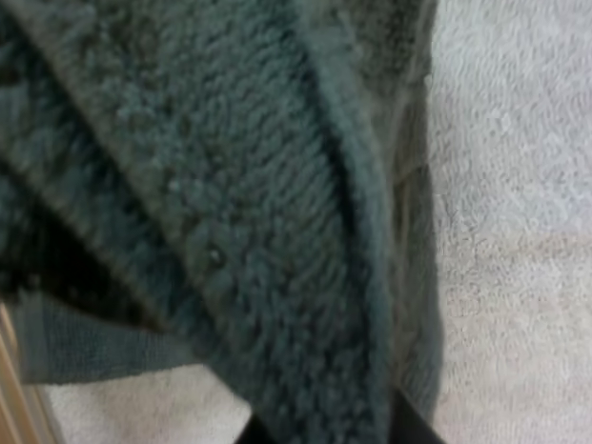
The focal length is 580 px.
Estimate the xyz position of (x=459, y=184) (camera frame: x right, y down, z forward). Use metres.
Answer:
(0.065, -0.015, 0.232)

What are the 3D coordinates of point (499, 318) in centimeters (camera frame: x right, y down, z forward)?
(9.0, 4.3, 25.7)

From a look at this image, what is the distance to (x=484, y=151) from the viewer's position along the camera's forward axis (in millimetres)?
227

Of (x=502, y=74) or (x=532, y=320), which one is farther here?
(x=532, y=320)

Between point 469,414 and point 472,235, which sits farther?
point 469,414

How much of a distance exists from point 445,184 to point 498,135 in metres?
0.03

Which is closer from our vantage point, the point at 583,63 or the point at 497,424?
the point at 583,63

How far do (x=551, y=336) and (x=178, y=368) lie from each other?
0.17 metres

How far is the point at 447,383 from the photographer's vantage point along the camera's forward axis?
10.65 inches

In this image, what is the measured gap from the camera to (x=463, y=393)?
0.27 meters

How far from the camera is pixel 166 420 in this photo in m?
0.27

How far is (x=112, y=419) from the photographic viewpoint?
0.27 m

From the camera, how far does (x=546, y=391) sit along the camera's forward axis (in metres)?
0.27

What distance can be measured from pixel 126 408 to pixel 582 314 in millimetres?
211

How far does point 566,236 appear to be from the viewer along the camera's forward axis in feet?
0.80

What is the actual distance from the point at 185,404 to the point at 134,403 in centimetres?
2.3

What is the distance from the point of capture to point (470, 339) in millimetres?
261

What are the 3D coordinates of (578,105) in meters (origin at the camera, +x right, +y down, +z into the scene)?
(0.107, -0.044, 0.221)

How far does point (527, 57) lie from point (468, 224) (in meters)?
0.07

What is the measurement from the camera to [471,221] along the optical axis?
23.8 cm
